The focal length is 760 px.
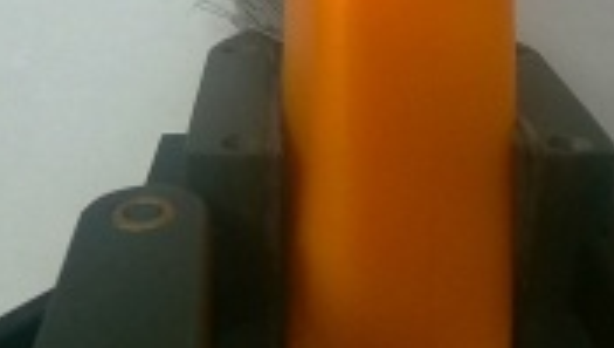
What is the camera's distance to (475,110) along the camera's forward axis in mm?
75

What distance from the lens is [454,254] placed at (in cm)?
7.6

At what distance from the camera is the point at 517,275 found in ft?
0.261

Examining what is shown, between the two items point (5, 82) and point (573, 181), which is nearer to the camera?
point (573, 181)

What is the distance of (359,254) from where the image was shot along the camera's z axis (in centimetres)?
7.6

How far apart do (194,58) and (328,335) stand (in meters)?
0.077

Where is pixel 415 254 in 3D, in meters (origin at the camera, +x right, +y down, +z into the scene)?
(0.011, 0.008, 0.076)

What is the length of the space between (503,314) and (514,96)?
0.022 metres

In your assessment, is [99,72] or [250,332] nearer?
[250,332]

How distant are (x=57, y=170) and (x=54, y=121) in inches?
0.40

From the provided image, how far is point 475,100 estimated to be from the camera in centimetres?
7.5

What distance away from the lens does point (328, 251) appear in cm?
7.7

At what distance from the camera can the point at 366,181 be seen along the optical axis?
0.246ft

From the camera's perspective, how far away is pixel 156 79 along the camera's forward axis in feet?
0.477

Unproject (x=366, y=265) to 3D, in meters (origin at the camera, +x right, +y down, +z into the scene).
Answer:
(0.006, 0.009, 0.076)

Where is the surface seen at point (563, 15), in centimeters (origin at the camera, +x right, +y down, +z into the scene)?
(3.8, -2.4, 11.2)

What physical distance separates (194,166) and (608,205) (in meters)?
0.041

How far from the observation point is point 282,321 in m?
0.082
